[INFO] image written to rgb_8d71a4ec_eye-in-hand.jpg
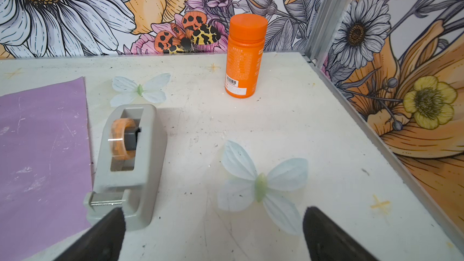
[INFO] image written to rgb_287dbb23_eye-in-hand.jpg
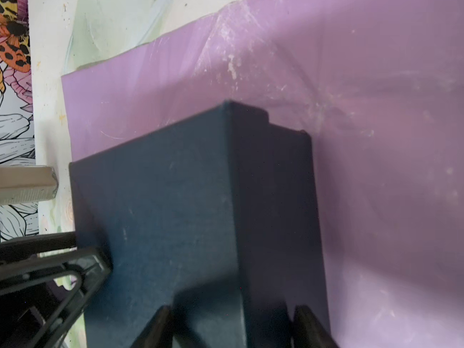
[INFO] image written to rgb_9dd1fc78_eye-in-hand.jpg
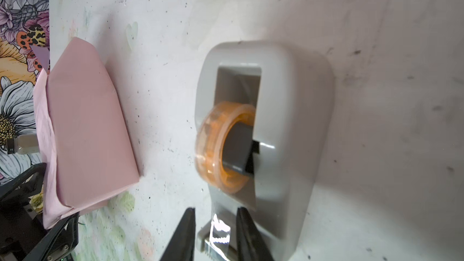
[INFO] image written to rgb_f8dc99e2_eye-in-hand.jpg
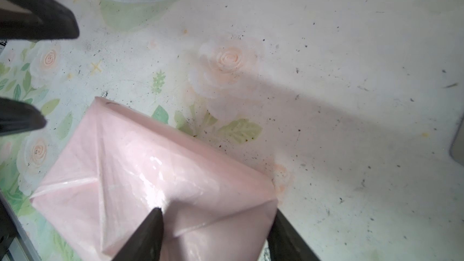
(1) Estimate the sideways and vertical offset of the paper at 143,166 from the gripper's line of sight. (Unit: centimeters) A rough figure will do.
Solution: 4 to the left, 1 up
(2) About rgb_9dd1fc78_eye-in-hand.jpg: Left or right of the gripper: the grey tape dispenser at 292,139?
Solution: right
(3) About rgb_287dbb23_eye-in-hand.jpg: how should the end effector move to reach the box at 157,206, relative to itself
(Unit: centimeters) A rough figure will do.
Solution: 3 to the left, 3 up, 2 forward
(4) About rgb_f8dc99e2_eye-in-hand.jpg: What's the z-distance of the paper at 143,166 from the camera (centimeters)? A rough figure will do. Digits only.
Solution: 10
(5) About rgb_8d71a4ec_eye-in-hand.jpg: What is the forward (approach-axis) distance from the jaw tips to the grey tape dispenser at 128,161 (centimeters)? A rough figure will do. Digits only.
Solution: 8
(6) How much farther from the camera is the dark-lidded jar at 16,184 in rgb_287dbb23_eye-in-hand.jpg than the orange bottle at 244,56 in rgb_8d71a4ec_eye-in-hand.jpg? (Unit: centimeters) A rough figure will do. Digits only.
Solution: 9
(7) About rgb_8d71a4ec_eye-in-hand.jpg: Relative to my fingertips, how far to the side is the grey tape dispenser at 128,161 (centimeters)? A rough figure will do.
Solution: 8 to the left
